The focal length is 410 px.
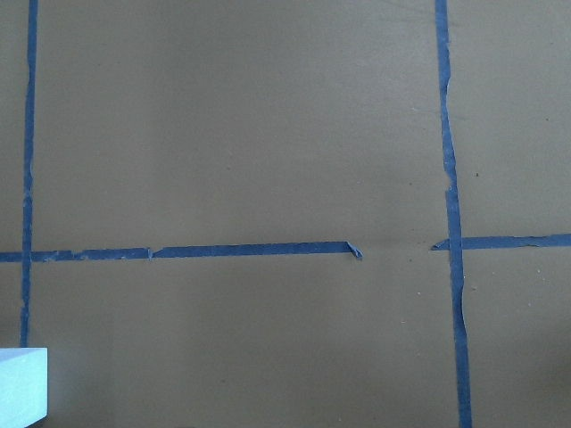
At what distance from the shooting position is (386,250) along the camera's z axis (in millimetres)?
352

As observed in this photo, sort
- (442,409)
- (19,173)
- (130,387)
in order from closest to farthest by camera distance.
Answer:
(442,409) → (130,387) → (19,173)

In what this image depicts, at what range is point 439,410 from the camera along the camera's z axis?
13.16 inches

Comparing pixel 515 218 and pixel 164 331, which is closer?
pixel 515 218

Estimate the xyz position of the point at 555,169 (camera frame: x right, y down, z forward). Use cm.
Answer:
(22.2, -3.5, 34.0)

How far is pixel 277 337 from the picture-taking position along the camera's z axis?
0.358 meters

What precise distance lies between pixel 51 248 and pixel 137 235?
0.290 feet

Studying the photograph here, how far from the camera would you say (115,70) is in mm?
403

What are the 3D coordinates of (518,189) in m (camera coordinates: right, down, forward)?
(0.193, -0.019, 0.342)

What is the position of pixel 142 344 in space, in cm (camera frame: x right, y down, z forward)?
(-13.1, 12.0, 37.4)

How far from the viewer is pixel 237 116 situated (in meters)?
0.381

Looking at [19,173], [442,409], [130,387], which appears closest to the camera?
[442,409]

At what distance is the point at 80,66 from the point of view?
0.409 m

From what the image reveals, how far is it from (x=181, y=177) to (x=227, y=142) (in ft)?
0.177

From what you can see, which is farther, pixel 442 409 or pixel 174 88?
pixel 174 88

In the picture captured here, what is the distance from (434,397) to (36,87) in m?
0.470

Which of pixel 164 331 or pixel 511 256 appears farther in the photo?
pixel 164 331

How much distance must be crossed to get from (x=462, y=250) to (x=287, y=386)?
0.187 m

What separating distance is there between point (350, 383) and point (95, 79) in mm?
370

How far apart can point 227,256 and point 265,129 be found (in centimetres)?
12.0

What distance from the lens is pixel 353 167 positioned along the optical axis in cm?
36.2

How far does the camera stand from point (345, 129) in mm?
366

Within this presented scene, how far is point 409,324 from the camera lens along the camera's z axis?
34.4cm
